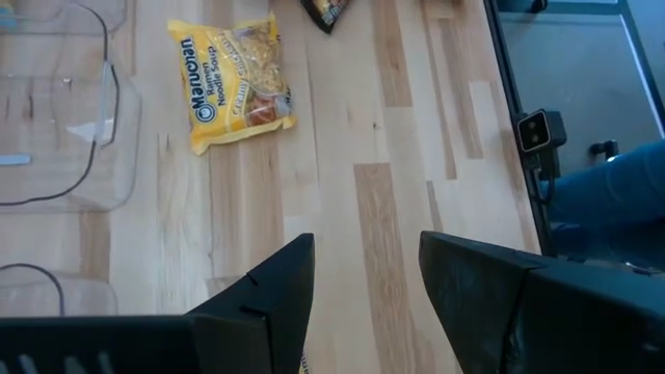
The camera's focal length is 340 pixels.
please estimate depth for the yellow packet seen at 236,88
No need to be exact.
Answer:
367 mm
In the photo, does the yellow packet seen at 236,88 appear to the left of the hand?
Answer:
Yes
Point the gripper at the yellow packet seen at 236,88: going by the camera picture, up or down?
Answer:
Up
